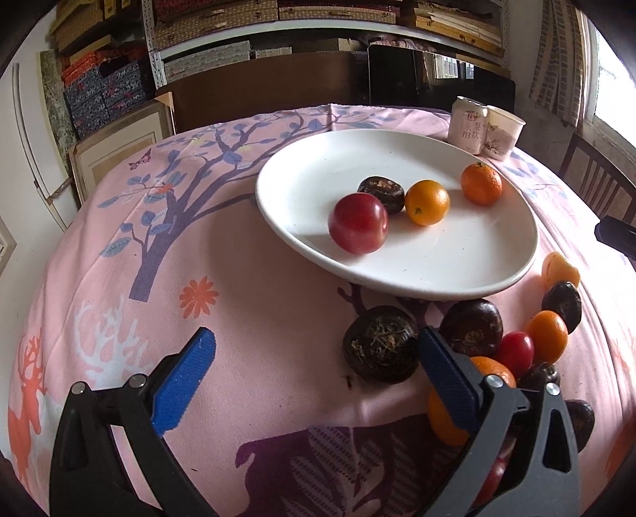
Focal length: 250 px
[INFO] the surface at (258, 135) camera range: 0.364 m
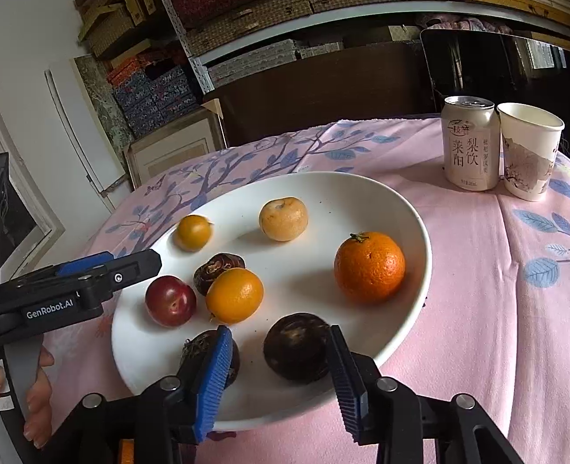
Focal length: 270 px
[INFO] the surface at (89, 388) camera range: 0.178 m
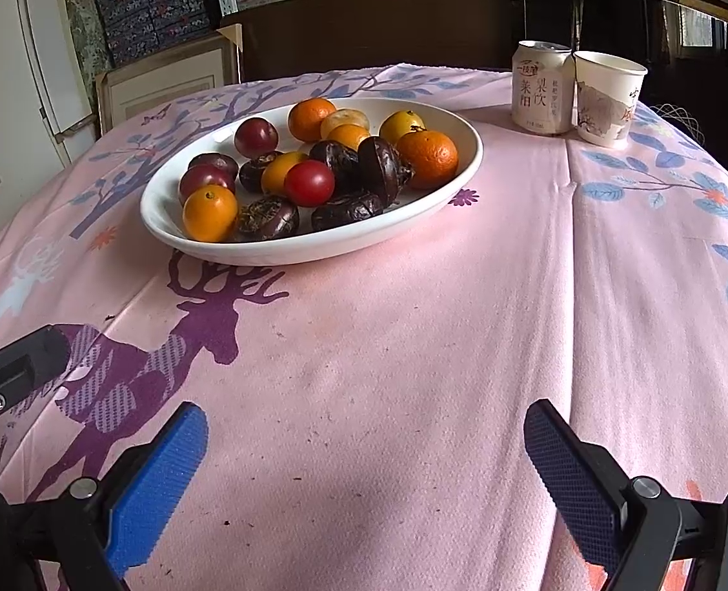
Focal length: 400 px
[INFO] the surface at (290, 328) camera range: 0.202 m
